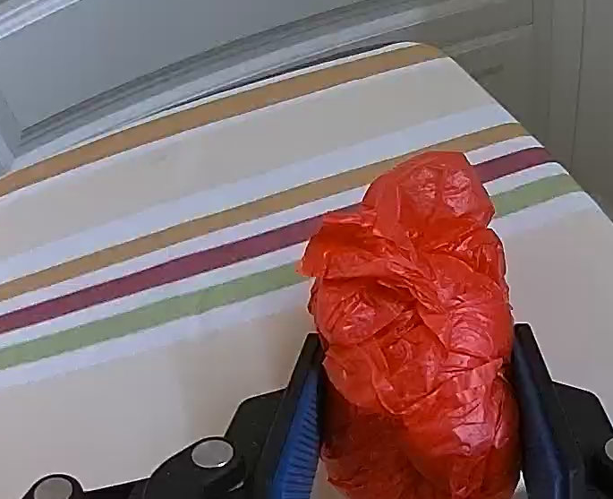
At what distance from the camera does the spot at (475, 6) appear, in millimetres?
640 mm.
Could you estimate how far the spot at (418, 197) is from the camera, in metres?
0.127 m.
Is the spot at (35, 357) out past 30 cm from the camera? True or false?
False.
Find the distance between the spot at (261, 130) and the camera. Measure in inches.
10.8 in.
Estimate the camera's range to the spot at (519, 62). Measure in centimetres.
71.8 cm.
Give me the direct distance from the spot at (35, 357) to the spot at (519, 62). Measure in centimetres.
73.2 cm.
